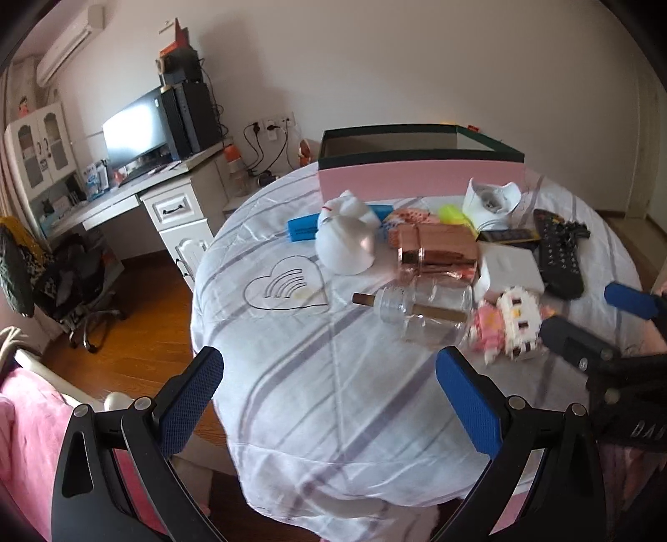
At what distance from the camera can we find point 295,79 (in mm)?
1046

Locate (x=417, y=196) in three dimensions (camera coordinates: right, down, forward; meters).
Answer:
(0.110, -0.095, 0.290)

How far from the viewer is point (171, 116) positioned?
2.769ft

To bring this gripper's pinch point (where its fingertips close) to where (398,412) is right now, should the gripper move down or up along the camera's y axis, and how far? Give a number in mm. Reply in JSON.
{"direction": "down", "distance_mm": 33}

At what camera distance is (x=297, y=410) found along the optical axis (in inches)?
4.76

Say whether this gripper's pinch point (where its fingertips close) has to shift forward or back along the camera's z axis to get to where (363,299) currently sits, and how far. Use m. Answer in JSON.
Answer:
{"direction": "forward", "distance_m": 0.034}

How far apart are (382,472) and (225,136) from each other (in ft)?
5.09

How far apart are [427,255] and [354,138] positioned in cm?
39.5

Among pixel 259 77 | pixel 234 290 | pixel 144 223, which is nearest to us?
pixel 234 290

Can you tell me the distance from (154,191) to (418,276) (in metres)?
1.13

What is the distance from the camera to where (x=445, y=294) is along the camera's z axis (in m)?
0.16

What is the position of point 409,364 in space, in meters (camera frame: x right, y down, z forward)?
(0.044, 0.048, 0.127)

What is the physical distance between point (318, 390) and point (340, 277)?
90 mm

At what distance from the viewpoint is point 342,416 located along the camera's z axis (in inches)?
4.46

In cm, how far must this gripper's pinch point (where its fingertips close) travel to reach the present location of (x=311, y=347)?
2.1

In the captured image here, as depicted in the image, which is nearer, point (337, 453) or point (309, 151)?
point (337, 453)

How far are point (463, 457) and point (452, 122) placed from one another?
1576 millimetres

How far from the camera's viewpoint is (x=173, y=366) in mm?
993

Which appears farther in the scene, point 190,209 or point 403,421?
point 190,209

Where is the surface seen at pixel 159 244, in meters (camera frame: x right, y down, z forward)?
(-1.331, -0.233, 1.719)

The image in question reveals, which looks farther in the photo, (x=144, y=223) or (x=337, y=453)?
(x=144, y=223)

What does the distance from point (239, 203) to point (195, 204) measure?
0.25 meters

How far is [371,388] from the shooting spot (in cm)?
12.1

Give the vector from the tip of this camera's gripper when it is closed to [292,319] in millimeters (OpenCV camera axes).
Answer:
(-23, -5, 36)

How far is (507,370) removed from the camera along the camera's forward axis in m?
0.11

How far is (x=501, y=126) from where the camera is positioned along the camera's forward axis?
1.12 metres

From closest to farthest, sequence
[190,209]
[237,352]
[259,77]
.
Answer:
1. [237,352]
2. [190,209]
3. [259,77]
